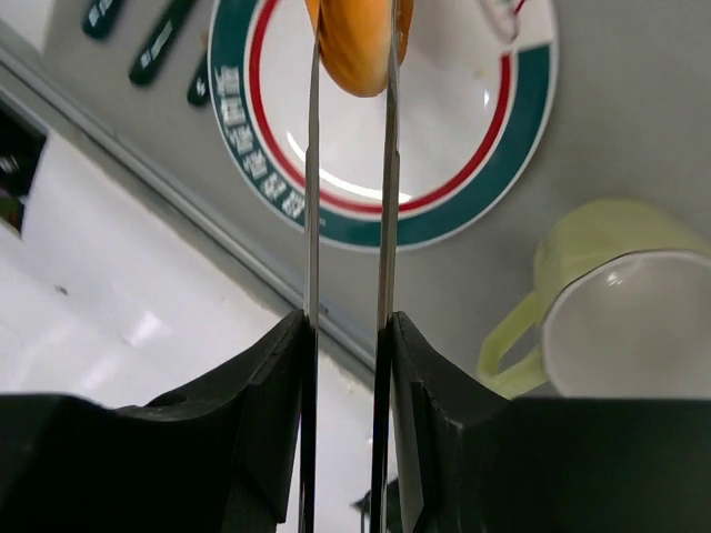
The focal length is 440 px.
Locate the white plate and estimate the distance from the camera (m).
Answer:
(467, 212), 0.261 m

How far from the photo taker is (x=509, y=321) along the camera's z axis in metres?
0.249

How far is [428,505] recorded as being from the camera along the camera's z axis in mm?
69

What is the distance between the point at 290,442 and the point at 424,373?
0.050 m

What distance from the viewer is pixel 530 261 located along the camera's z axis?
0.277m

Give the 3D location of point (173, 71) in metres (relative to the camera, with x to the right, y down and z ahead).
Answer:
(-0.129, -0.129, 0.291)

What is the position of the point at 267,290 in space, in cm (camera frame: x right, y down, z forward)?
(-7.8, 2.1, 34.5)

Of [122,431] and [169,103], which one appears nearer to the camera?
[122,431]

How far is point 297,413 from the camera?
0.130m

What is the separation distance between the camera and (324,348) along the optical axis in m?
0.356

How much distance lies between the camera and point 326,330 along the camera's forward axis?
1.150ft

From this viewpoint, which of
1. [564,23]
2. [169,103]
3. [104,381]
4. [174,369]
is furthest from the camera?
[104,381]

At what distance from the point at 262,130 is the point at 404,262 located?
128 millimetres

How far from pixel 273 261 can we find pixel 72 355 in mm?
283

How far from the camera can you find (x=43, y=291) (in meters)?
0.422

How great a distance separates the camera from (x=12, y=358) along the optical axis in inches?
18.99

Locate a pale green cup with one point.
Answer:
(622, 322)

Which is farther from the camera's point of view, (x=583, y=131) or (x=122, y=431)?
(x=583, y=131)

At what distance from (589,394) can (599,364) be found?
0.051 ft
